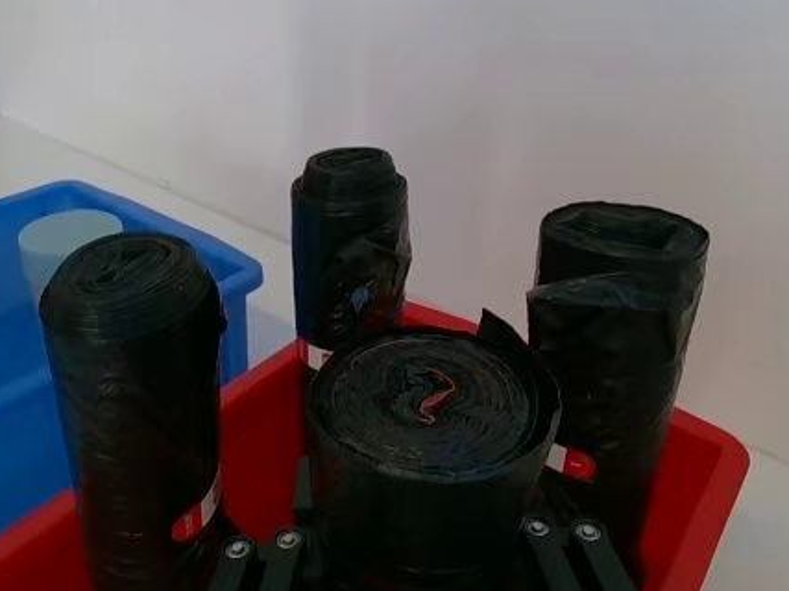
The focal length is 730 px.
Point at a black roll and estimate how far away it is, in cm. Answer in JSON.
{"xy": [132, 320], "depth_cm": 16.3}
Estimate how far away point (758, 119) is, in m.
0.309
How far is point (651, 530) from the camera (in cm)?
26.0
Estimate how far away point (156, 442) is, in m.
0.178
